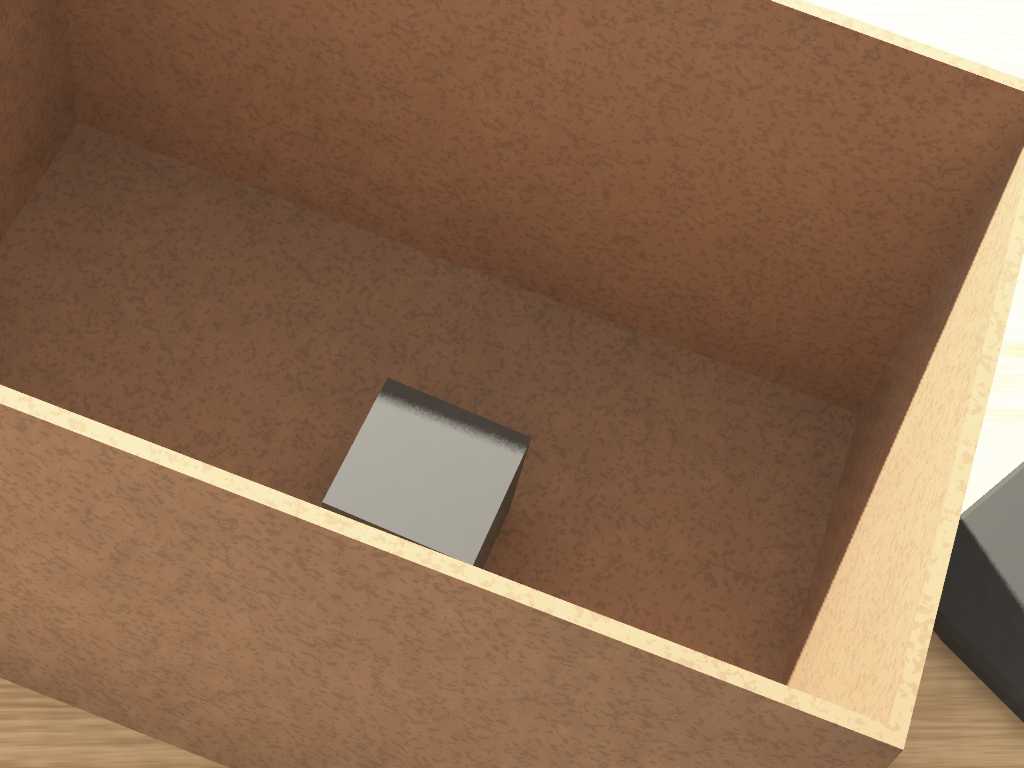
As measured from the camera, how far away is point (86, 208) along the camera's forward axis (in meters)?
0.640

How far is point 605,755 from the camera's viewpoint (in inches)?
17.69

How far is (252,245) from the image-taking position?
25.25 inches

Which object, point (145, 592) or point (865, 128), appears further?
point (865, 128)

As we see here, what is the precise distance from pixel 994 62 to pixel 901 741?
1.366ft

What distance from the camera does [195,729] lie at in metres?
0.531

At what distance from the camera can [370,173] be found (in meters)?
0.625

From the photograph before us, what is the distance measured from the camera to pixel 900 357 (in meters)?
0.591

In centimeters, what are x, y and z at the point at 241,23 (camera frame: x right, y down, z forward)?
(-8.5, -11.3, 58.6)

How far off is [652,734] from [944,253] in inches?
7.99

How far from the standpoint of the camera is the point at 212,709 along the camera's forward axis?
0.514m

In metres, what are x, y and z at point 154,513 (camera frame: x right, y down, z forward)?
(-0.082, 0.030, 0.426)

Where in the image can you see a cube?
(430, 474)

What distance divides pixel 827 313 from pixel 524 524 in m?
0.119

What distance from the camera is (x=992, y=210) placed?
1.699 feet

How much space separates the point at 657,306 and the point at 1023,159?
16.2 cm

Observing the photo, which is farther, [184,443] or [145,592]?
[184,443]

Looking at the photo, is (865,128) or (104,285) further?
(104,285)
